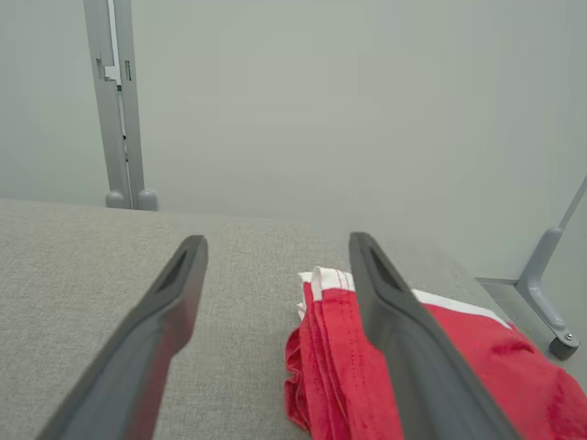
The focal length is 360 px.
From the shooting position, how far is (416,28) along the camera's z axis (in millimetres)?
635

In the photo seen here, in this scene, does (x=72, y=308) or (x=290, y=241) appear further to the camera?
(x=290, y=241)

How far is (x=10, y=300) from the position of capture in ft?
0.869

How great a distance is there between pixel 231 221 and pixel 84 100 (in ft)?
1.454

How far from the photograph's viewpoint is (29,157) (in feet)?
2.245

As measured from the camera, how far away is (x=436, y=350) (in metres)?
0.072

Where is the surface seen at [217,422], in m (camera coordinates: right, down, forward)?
(-0.047, 0.125, 0.217)

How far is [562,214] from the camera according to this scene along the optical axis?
84.7 cm

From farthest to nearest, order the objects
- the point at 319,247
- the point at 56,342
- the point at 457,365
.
the point at 319,247 > the point at 56,342 > the point at 457,365

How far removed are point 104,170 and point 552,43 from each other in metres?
0.893

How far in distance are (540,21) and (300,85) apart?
0.434 metres

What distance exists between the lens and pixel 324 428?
0.559 ft

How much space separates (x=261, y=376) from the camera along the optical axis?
24.9 cm

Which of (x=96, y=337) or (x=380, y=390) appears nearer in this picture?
(x=380, y=390)

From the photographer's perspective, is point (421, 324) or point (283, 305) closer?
point (421, 324)

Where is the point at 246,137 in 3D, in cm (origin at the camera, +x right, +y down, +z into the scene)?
(-9.5, -16.6, 71.2)

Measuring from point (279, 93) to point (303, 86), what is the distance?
46mm

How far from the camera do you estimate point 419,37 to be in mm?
642

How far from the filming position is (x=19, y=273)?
29.2 centimetres

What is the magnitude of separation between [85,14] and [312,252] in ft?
1.866

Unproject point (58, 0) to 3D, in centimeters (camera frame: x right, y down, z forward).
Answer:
(-39.7, -37.4, 55.6)

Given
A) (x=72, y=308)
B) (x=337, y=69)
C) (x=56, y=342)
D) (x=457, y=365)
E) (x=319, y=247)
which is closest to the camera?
(x=457, y=365)

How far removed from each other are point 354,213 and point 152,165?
0.453m
